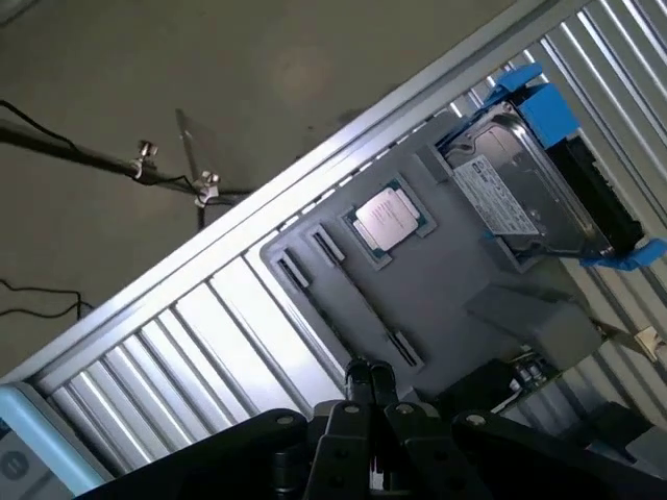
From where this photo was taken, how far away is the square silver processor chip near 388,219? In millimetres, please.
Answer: About 335 millimetres
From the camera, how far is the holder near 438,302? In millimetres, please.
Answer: About 350 millimetres
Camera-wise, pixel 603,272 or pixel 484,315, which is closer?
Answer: Pixel 484,315
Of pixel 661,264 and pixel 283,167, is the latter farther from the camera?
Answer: Yes
